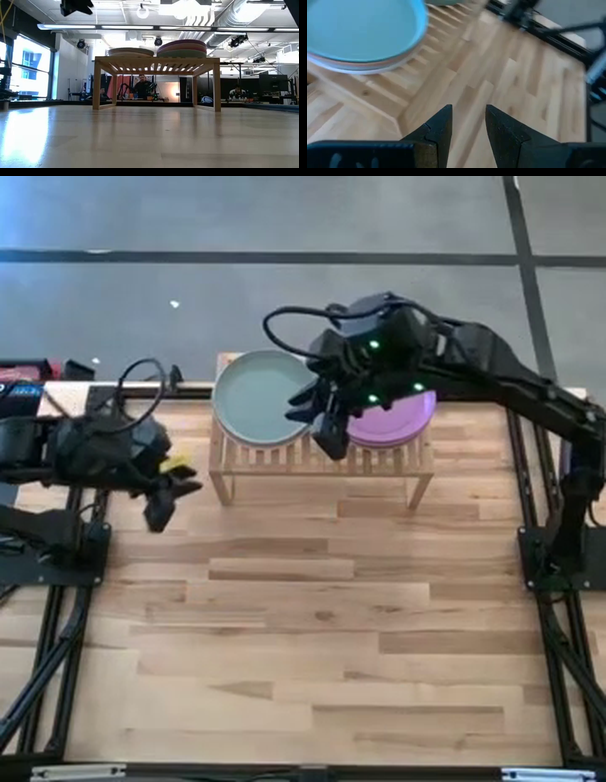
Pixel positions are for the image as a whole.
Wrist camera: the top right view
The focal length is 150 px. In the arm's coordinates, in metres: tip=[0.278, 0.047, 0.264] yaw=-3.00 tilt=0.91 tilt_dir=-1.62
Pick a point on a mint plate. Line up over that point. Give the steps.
Mint plate: pixel (358, 28)
Going straight down, the gripper lands at: (433, 155)
Offset right in the picture ≈ -0.147 m
Offset up in the picture ≈ 0.154 m
Picture right, in the arm's axes = (cos(yaw), sin(yaw)) = (cos(-3.00), sin(-3.00)) = (-0.990, -0.141)
Picture up, in the arm's axes = (-sin(yaw), cos(yaw)) = (0.141, -0.990)
Move = offset right × picture right + offset up × picture up = -0.147 × (-0.990, -0.141) + 0.154 × (0.141, -0.990) = (0.167, -0.132) m
New position = tip + move = (0.278, 0.047) + (0.167, -0.132) = (0.445, -0.085) m
Length of the move = √(0.167² + (-0.132)²) = 0.213 m
Lined up to begin with (within 0.02 m)? 0.213 ≥ 0.02, so no
